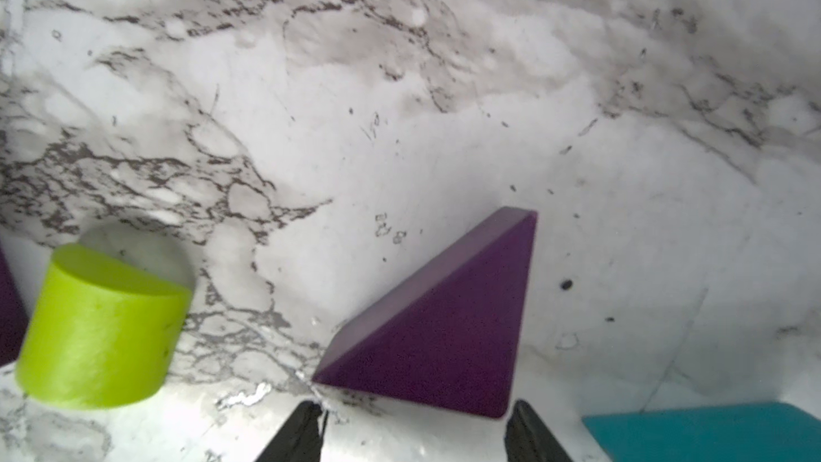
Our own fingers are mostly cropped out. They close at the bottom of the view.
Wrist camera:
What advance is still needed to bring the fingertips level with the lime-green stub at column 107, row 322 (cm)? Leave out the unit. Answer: 0.8
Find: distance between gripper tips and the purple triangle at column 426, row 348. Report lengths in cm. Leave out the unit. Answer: 2.3
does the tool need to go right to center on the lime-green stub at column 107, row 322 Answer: no
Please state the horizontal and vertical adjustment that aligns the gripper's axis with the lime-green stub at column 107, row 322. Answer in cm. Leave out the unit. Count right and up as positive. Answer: -7.6, 2.5
